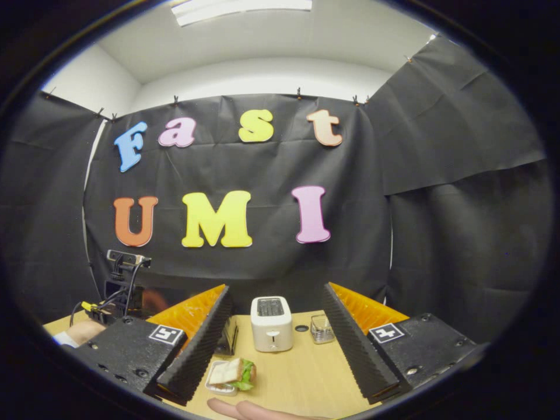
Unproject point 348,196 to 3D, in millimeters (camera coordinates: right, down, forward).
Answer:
(372, -85, 978)

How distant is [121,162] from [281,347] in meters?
1.337

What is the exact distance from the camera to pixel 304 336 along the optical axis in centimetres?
57.2

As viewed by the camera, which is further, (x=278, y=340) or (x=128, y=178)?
(x=128, y=178)

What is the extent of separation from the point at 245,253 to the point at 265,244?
113mm

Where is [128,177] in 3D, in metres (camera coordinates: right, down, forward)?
(-0.881, -0.227, 0.822)

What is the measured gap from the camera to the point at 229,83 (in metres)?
1.001

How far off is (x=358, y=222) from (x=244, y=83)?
1.259 metres

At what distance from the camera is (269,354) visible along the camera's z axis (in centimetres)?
44.4

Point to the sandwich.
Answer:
(232, 373)

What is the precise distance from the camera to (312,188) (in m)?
0.954

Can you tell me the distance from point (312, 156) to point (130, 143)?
3.714 feet

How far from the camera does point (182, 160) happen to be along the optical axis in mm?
902

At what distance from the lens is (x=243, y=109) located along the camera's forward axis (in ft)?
3.212

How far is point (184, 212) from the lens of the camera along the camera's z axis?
88.8cm

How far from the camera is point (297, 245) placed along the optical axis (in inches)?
35.77
